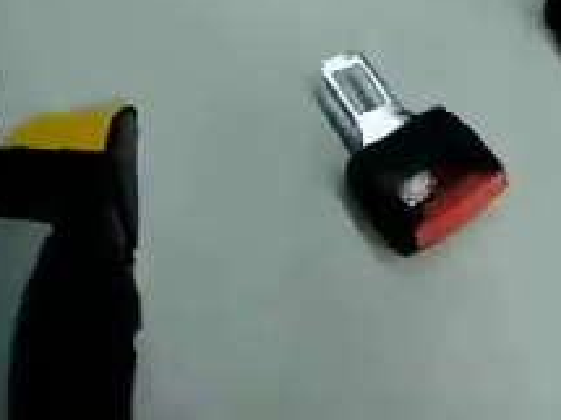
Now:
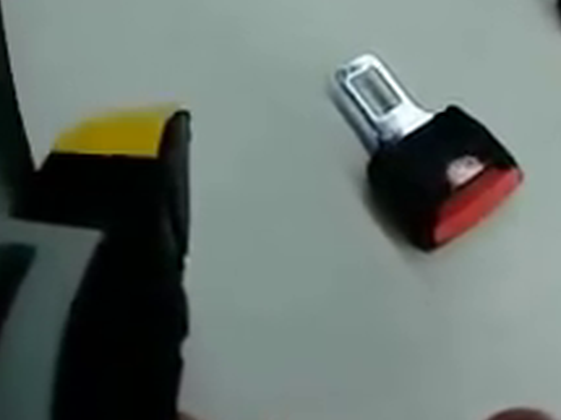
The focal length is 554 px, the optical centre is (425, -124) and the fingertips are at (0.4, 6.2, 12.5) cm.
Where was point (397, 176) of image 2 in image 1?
[378, 175]
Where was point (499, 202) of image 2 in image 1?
[483, 206]
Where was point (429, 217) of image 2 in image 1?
[410, 219]
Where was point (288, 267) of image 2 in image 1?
[256, 263]
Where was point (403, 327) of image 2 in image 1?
[378, 328]
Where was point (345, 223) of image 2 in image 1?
[323, 222]
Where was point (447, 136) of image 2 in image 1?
[432, 137]
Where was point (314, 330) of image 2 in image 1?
[280, 330]
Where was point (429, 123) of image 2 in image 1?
[412, 124]
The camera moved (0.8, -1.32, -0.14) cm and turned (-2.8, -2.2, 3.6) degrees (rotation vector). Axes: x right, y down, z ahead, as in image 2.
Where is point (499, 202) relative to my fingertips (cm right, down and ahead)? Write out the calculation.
Match in image 1: (483, 206)
Lens distortion: large, but it has little effect on this depth
With the camera's turn undone = (483, 206) rotated by (2.8, 2.2, -3.6) degrees = (522, 167)
Disparity in y = 167 - 202 = -35 px
Pixels from centre = 167 - (-124) = 291 px
Depth = (focal length * move down - pixels from centre * move ahead) / disparity = (554 * (-1.32) - 291 * (-0.14)) / (-35) = (-731.28 - (-40.74)) / (-35) = -690.54 / (-35) = 19.7 cm
Right of the camera ~ 3.0 cm
Down from the camera ~ 13.3 cm
Offset = (right, down, depth) - fingertips = (3.0, 13.3, 19.7) - (0.4, 6.2, 12.5) = (2.6, 7.1, 7.2) cm
Between the fingers? no
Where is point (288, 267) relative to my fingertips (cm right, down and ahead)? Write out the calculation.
Match in image 1: (256, 263)
Lens distortion: too large to triangulate
Depth ~ 17.4 cm
Right of the camera ~ -5.4 cm
Down from the camera ~ 15.4 cm
Offset = (right, down, depth) - fingertips = (-5.4, 15.4, 17.4) - (0.4, 6.2, 12.5) = (-5.8, 9.2, 4.9) cm
Between the fingers? no
